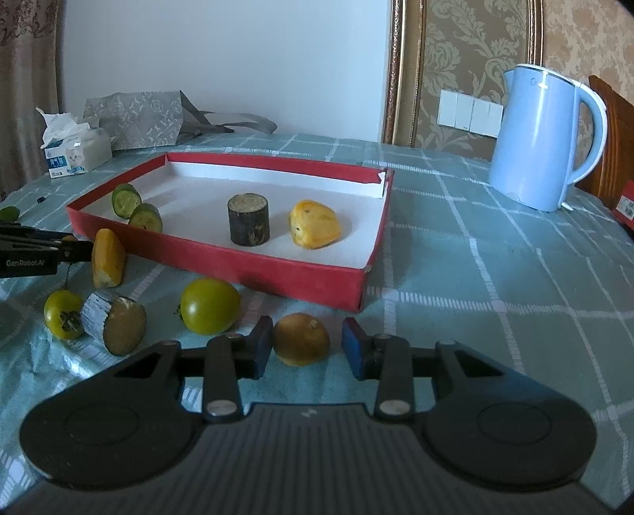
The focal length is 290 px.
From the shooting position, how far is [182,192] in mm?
340

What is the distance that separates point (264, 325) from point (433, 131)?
2.264 ft

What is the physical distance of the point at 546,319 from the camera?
0.178 meters

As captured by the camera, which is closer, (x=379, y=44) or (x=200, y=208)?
(x=200, y=208)

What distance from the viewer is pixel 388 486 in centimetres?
3.5

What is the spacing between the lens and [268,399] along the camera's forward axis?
5.32 inches

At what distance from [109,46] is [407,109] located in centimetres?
101.8

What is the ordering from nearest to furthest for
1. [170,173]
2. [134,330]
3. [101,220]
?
[134,330], [101,220], [170,173]

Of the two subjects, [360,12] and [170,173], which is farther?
[360,12]

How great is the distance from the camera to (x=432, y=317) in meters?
0.187

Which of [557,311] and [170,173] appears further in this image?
[170,173]

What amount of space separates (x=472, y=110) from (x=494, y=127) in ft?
0.244

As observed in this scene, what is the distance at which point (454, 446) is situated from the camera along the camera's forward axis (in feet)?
0.136

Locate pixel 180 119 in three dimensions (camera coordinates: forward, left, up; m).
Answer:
(0.514, 0.258, 0.270)

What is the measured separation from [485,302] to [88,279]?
32.7 centimetres

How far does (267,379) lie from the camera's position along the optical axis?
0.145 meters

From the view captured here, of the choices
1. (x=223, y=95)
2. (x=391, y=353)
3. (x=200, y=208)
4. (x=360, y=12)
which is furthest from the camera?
(x=223, y=95)

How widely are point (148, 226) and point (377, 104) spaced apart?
2.228 ft

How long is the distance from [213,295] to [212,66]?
81.8cm

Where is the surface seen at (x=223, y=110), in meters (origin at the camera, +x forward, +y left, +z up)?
(0.774, 0.252, 0.418)

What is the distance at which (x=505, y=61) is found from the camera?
1.605 feet

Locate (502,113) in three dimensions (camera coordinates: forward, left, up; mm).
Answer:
(561, -482, 348)

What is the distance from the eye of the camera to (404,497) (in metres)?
0.032
